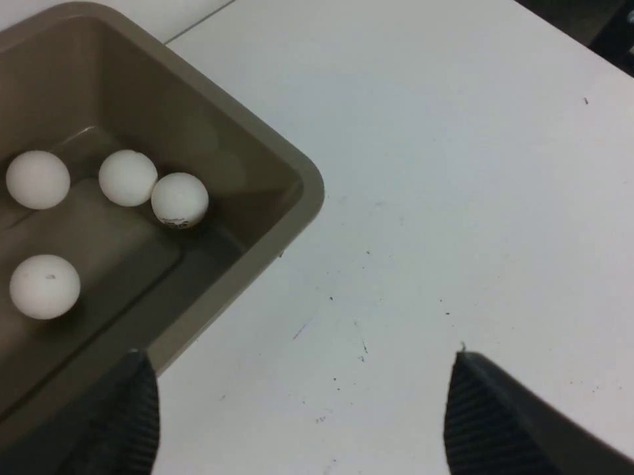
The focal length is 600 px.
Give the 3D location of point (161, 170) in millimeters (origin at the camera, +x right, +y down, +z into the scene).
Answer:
(-121, -52, 458)

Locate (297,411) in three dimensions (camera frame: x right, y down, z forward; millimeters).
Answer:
(-13, 114, 391)

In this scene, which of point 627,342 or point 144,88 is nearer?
point 144,88

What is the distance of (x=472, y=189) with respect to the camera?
0.530 metres

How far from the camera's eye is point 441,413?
414 mm

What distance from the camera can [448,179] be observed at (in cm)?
53.0

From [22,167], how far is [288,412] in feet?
0.786

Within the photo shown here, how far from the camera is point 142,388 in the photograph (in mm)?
101

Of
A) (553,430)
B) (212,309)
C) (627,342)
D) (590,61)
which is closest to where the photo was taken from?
(553,430)

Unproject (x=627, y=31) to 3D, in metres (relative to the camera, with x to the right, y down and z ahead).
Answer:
(0.398, -0.265, 0.789)

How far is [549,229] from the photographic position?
0.525m

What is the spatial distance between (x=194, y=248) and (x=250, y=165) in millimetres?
81

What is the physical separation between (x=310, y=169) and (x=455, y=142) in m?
0.222

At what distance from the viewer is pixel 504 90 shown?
0.609 metres

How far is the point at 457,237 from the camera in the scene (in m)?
0.499

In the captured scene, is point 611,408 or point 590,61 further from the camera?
point 590,61

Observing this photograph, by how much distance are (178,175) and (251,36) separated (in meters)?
0.210

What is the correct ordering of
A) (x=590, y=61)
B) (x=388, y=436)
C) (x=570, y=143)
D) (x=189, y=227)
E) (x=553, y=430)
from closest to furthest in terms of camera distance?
(x=553, y=430)
(x=388, y=436)
(x=189, y=227)
(x=570, y=143)
(x=590, y=61)

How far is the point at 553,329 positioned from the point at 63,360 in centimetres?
35.9

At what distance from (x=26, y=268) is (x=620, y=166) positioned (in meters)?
0.529

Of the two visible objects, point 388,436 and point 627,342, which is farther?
point 627,342

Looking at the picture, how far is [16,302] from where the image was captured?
1.169ft

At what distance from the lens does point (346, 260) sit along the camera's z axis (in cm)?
46.1
